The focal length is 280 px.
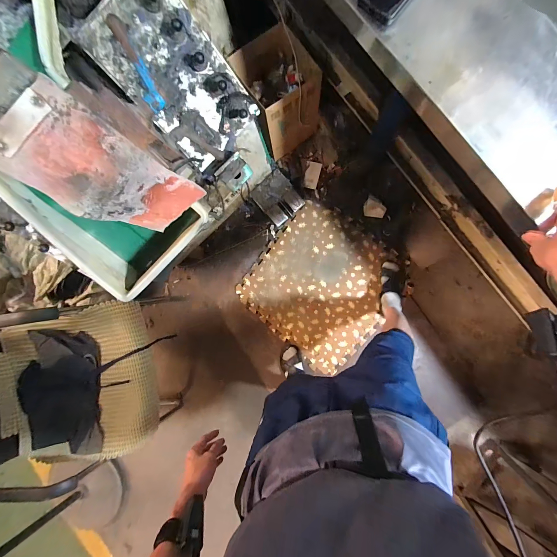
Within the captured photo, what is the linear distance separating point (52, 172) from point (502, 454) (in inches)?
65.55

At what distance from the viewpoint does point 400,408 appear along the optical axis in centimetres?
52.2

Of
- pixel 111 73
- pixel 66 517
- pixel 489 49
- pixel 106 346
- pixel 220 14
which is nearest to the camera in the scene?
pixel 489 49

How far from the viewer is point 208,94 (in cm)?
66.7

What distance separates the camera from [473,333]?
1.22m

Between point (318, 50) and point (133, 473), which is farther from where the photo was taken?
point (133, 473)

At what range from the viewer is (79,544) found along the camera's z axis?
4.552ft

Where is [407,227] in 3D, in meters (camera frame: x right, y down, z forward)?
(0.580, -0.229, 1.247)

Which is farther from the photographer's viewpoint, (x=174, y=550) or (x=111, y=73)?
(x=111, y=73)

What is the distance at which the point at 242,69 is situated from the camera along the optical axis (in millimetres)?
1007

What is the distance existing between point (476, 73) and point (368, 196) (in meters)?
0.77

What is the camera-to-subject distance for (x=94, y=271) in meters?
0.54

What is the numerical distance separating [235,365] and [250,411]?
0.822 ft

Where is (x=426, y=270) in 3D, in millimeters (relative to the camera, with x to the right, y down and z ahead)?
(666, -38, 1249)

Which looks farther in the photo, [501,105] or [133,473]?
[133,473]

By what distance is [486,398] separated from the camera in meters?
1.20

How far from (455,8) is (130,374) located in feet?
4.21

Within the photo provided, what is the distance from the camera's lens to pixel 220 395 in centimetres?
149.7

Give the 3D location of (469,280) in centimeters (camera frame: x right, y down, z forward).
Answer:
(82.2, 0.8, 119.8)

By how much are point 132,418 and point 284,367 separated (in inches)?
25.31

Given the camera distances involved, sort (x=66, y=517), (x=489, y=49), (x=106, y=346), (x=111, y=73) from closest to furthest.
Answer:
(x=489, y=49)
(x=111, y=73)
(x=106, y=346)
(x=66, y=517)

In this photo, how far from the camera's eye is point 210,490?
1.32 meters

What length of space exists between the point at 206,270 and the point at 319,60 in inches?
40.49
